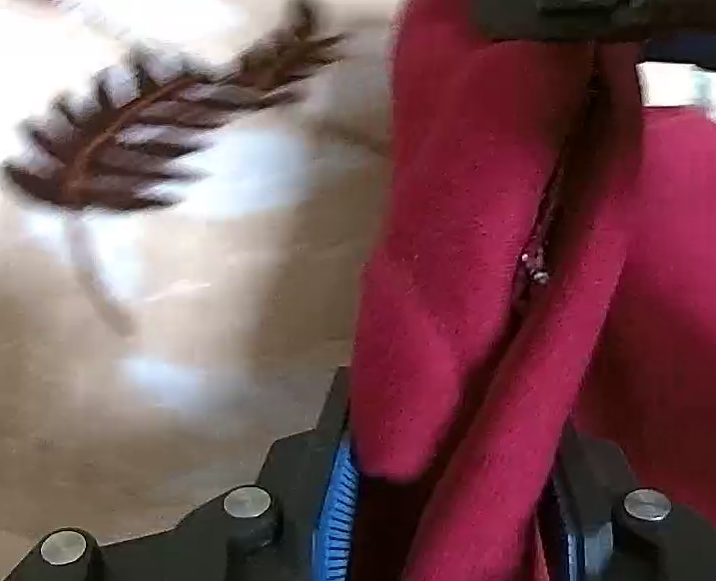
- Compared to the spot at pixel (148, 478), how much farther from the lens is the spot at pixel (156, 209), in centimeters? Reply in plain English.
- Around 4.0 centimetres deeper.
- What is the direct line distance between the spot at pixel (346, 485) and the spot at pixel (553, 383), in centimeters? Reply in plain English.
- approx 3.8 centimetres
- Give the depth of the spot at pixel (346, 485) relative to the camera. [centimeters] Reply in plain English.
- It's 9.6 centimetres away.
- please estimate depth for the spot at pixel (181, 465)
[centimeters] Reply in plain English.
- About 15.0 centimetres.
- Compute the norm of the vector from the spot at pixel (181, 465) to the spot at pixel (156, 209). [centimeters] Reply in plain English.
- Somewhere around 8.0 centimetres.
